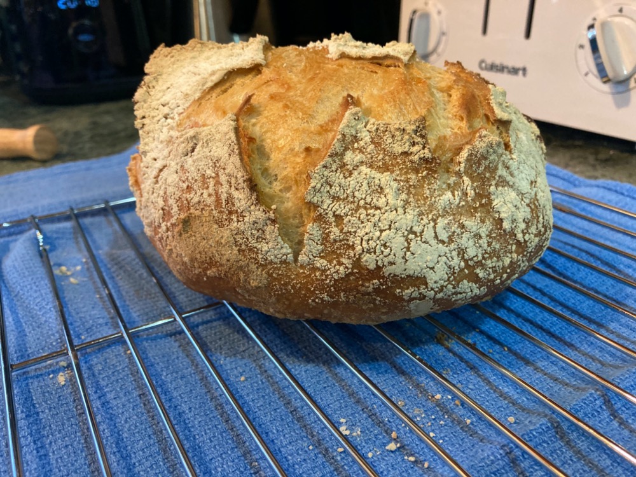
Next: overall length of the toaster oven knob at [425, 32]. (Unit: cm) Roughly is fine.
It measures roughly 4cm.
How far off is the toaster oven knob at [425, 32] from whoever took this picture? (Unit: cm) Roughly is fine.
About 57cm from the camera.
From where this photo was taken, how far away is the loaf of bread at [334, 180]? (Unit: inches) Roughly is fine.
About 14in.
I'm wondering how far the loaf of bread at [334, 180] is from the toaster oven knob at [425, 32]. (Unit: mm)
~264mm
